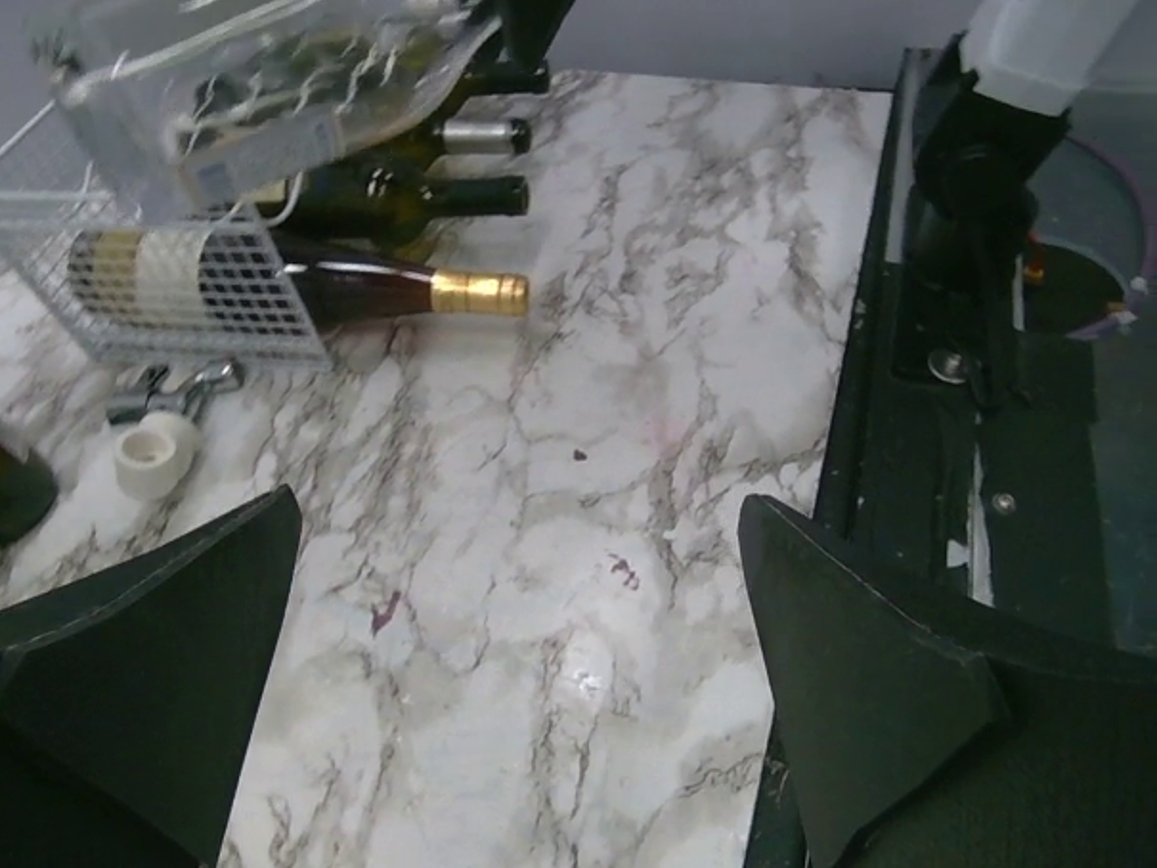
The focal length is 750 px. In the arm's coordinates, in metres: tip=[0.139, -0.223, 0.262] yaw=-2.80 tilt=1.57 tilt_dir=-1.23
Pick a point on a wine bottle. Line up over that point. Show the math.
Wine bottle: at (228, 289)
Where the gripper would land: (616, 811)
Offset right in the picture ≈ -0.233 m
Offset up in the picture ≈ 0.304 m
Picture right, in the arm's axes = (cos(yaw), sin(yaw)) = (cos(-2.80), sin(-2.80)) = (-0.942, -0.335)
Picture up, in the arm's axes = (-sin(yaw), cos(yaw)) = (0.335, -0.942)
Move = offset right × picture right + offset up × picture up = -0.233 × (-0.942, -0.335) + 0.304 × (0.335, -0.942) = (0.321, -0.208) m
Goal = tip + move = (0.139, -0.223) + (0.321, -0.208) = (0.460, -0.431) m
Length of the move = √(0.321² + (-0.208)²) = 0.382 m
Lined up before moving (within 0.02 m)? 0.382 ≥ 0.02, so no
